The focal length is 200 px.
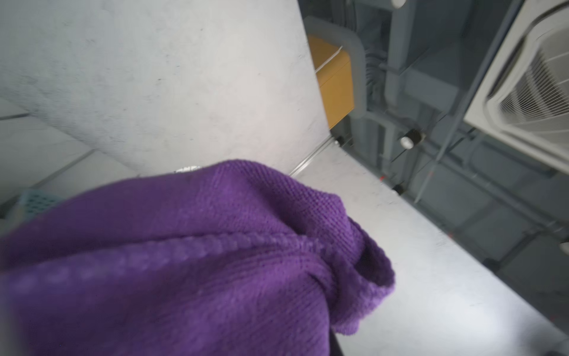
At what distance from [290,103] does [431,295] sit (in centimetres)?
83.0

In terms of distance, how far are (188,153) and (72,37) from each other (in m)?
0.36

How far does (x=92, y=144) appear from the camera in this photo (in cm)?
53.0

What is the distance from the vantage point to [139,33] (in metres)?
0.45

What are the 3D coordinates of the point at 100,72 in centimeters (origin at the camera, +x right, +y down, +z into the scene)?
(-43.0, -24.1, 45.2)

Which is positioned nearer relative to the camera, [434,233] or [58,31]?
[58,31]

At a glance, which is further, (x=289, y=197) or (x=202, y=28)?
(x=202, y=28)

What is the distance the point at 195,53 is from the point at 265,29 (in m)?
0.21

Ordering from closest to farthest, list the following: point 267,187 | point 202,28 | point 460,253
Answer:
point 267,187 < point 202,28 < point 460,253

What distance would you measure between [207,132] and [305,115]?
0.41m

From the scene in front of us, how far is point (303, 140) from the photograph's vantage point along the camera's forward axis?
95.0cm

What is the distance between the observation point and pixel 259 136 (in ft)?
2.68

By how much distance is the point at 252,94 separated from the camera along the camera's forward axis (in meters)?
0.69

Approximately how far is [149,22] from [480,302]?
1.18 metres

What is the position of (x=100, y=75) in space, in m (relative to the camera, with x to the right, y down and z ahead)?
(-0.434, -0.235, 0.455)

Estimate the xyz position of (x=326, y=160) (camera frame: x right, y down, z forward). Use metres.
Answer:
(0.183, -0.111, 0.980)

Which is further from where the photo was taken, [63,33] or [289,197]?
[63,33]

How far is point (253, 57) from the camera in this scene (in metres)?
0.61

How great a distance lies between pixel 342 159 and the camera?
95.1 centimetres

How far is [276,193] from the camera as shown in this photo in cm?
6.9

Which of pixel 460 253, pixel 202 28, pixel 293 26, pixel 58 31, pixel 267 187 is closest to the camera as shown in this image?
pixel 267 187

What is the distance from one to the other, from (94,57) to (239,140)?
1.388ft

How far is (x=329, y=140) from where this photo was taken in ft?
3.32
